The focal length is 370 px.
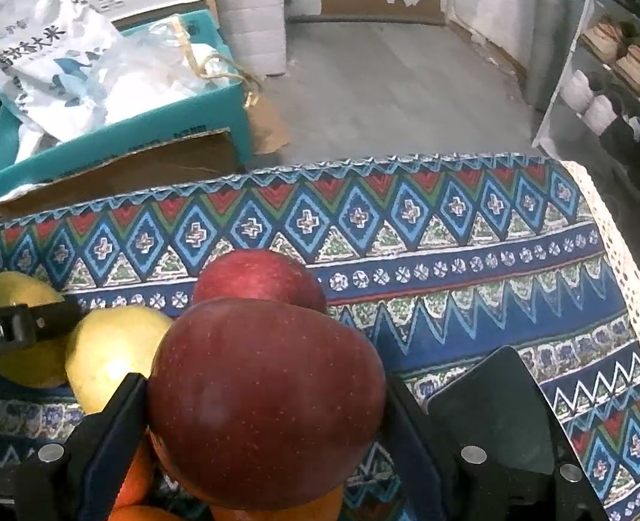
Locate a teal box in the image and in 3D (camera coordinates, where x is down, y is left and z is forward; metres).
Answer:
[123,138], at (-0.140, 0.211, 0.350)

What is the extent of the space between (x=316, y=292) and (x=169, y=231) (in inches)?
4.53

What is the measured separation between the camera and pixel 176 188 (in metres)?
0.24

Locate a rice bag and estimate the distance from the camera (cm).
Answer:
(39,48), 32.3 cm

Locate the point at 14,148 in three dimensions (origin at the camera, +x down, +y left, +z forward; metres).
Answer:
(-0.175, 0.431, 0.381)

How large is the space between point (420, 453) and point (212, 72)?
1.284ft

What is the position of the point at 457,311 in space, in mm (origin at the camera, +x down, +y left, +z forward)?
(31, -90, 227)

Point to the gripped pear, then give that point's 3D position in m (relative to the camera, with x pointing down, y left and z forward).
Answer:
(21, 368), at (0.057, 0.158, 0.144)

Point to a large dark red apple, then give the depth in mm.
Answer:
(267, 413), 78 mm

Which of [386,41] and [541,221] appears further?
[386,41]

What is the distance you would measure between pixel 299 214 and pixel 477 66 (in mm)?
1314

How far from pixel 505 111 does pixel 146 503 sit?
4.140 ft

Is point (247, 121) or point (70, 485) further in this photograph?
point (247, 121)

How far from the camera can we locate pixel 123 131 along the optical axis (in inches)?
13.54

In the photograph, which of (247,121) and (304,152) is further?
(304,152)

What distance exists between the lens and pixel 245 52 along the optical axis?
92.7 centimetres

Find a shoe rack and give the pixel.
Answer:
(637, 72)

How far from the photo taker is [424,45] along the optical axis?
3.988 ft

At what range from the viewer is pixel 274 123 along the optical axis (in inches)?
21.33

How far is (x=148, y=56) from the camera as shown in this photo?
1.145ft

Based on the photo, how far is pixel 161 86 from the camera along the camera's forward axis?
0.38 metres

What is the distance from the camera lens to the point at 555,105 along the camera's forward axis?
778mm
